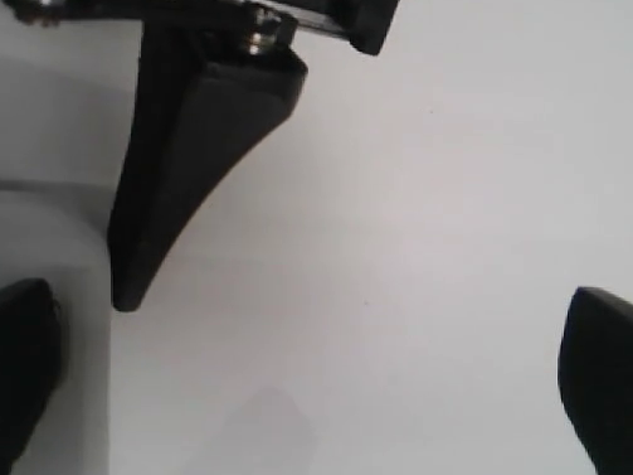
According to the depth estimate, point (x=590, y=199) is twenty-one centimetres from the camera.
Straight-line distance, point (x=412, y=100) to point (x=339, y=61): three centimetres.
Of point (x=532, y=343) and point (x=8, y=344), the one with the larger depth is point (x=532, y=343).
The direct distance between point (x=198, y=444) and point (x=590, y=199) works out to fifteen centimetres.
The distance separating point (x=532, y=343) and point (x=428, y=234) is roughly four centimetres.
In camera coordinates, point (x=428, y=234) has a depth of eighteen centimetres.
